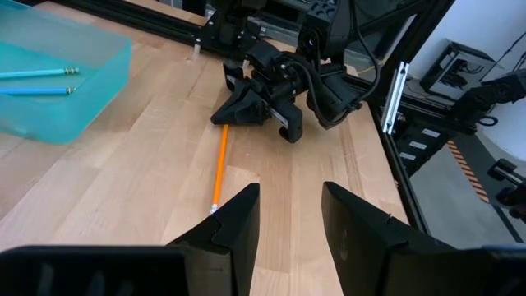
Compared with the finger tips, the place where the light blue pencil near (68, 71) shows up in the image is higher.
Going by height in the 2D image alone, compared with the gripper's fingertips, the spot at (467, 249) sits lower.
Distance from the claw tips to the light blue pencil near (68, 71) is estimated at 17 in.
